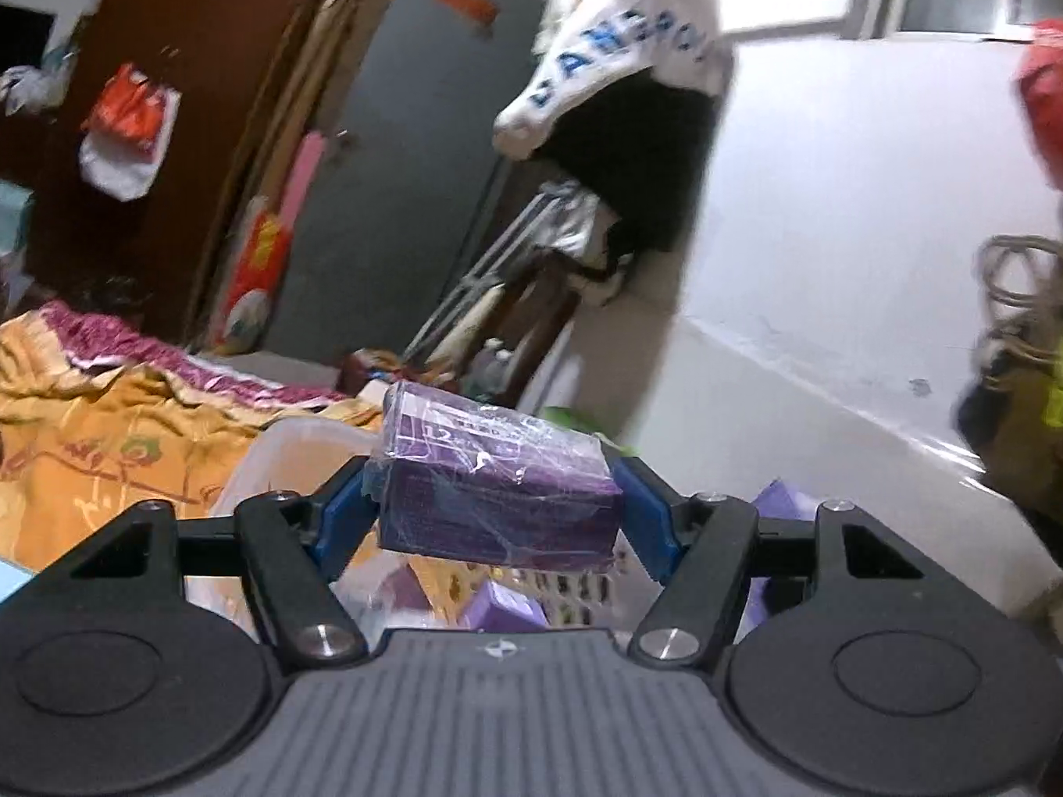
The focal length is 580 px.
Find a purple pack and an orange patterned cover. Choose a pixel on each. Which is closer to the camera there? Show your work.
Purple pack: pixel (495, 485), depth ≈ 12.5 cm
Orange patterned cover: pixel (80, 446), depth ≈ 65.9 cm
Comparison: 12.5 < 65.9
Closer: purple pack
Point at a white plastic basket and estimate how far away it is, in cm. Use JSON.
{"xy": [277, 453], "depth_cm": 28.0}
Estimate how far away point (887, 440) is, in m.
0.686
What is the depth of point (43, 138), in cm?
167.7
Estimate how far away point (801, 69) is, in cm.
102.2
